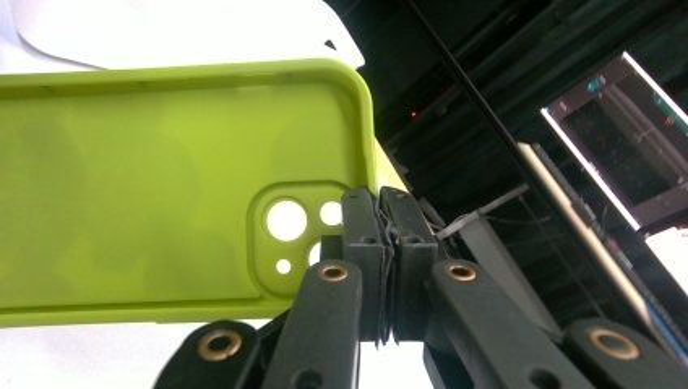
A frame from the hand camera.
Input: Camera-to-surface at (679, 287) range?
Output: about 1326 millimeters
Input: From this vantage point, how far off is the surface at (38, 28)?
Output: about 212 millimeters
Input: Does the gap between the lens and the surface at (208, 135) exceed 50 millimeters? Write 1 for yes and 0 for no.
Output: 1
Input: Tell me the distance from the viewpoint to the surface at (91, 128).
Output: about 95 millimeters
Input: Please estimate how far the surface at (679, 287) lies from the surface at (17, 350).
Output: about 1856 millimeters
